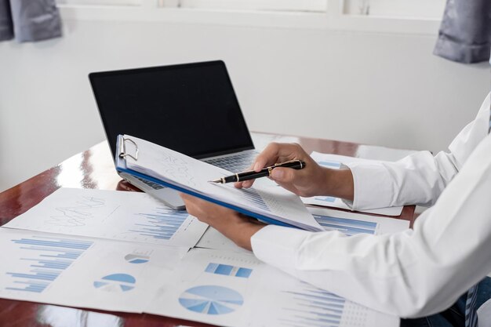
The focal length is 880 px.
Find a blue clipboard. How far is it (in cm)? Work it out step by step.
Position in the image: (163, 183)
Opposite edges: (116, 155), (298, 227)
Span in the image = sqrt((298 - 116)**2 + (227 - 155)**2) = 196 px
Physical span ~ 24.3 cm
Distance = focal length * physical span / span in the image = 880 * 24.3 / 196 = 109.1 cm
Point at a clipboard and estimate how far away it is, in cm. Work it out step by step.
Position in the image: (134, 155)
Opposite edges: (115, 154), (319, 230)
Span in the image = sqrt((319 - 115)**2 + (230 - 154)**2) = 218 px
Physical span ~ 27.7 cm
Distance = focal length * physical span / span in the image = 880 * 27.7 / 218 = 111.8 cm
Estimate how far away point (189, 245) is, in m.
1.149
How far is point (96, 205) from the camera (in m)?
1.273
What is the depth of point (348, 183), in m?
1.306
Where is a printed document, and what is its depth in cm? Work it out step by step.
Position in the image: (111, 218)
Opposite edges: (3, 226), (207, 226)
Span in the image = 207 - 3 = 204 px
Physical span ~ 28.3 cm
Distance = focal length * physical span / span in the image = 880 * 28.3 / 204 = 122.1 cm
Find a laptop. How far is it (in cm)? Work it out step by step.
Position in the image: (175, 115)
Opposite edges: (92, 87), (252, 142)
Span in the image = sqrt((252 - 92)**2 + (142 - 87)**2) = 169 px
Physical span ~ 28.5 cm
Distance = focal length * physical span / span in the image = 880 * 28.5 / 169 = 148.4 cm
